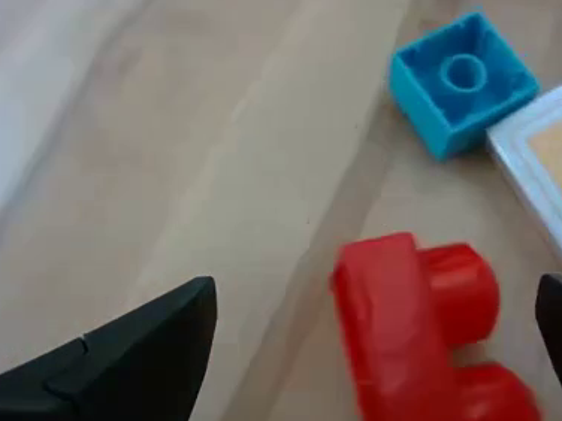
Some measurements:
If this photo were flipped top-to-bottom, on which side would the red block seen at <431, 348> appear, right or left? right
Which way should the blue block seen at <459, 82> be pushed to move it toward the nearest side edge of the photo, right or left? right
